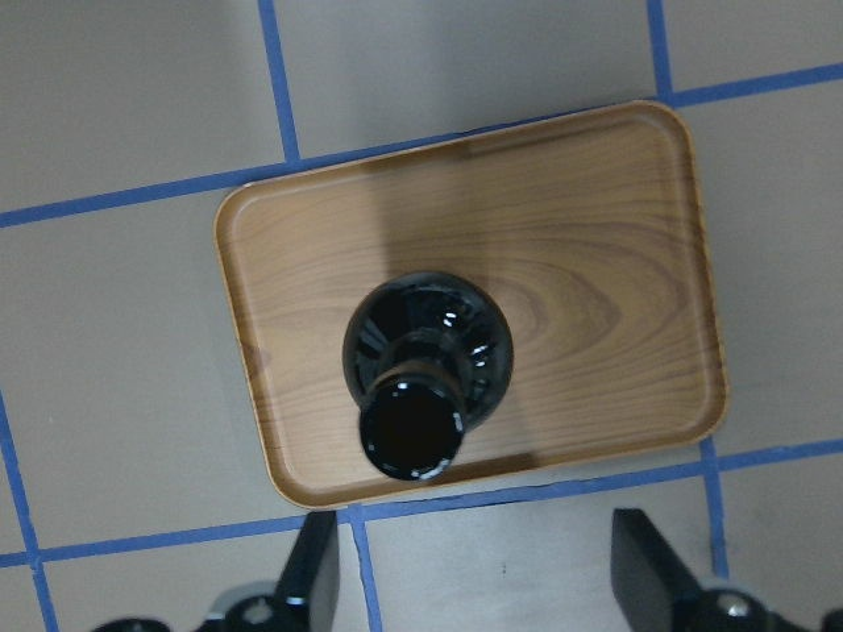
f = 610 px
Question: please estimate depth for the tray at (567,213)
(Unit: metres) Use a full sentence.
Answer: Relative to the camera, the tray at (567,213) sits at a depth of 0.395 m.

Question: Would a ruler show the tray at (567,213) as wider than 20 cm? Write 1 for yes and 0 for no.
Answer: 1

